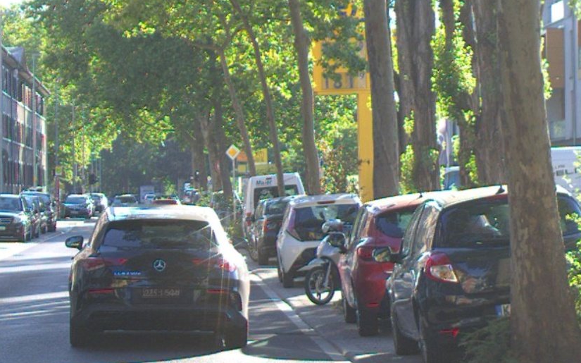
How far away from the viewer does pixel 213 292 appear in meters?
23.1

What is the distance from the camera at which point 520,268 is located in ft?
64.5

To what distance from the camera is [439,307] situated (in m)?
20.5

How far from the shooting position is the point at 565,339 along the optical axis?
18.2 m

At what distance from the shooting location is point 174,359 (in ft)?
73.8

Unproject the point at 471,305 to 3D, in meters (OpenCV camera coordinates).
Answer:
(1.47, 1.00, 19.65)

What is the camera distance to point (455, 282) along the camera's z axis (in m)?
19.8

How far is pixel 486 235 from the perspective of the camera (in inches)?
785

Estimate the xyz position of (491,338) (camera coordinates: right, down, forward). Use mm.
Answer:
(1579, 1233, 19084)

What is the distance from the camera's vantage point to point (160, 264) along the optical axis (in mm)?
22998

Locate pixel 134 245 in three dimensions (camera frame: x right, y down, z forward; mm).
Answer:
(-1501, 613, 23188)

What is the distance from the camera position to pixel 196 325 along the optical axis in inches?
917
